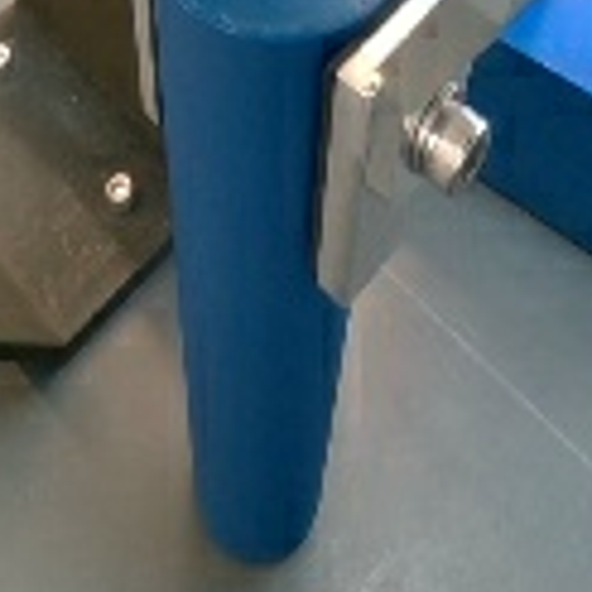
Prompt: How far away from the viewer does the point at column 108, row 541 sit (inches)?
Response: I'd say 8.9 inches.

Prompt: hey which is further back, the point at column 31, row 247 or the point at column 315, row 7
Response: The point at column 31, row 247.

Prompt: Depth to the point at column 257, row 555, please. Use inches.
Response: Maybe 8.8 inches.

